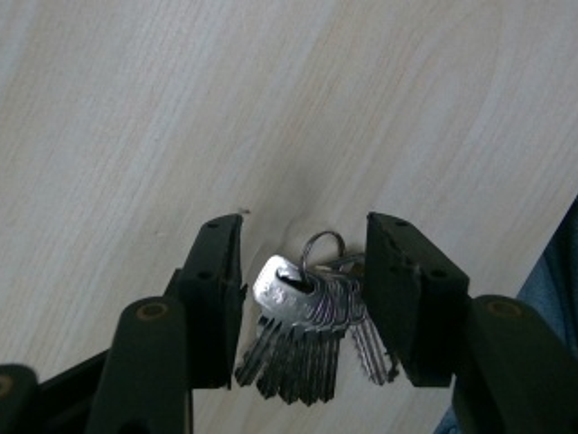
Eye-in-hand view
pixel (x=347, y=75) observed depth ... 135 millimetres.
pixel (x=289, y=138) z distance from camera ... 136 millimetres.
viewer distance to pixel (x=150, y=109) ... 129 millimetres.
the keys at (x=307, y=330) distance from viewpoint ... 139 millimetres.
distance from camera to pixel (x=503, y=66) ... 141 millimetres.
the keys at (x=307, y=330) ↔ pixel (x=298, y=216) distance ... 40 millimetres.
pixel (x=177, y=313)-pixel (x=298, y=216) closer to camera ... Pixel (x=177, y=313).
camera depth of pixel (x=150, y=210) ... 134 millimetres.
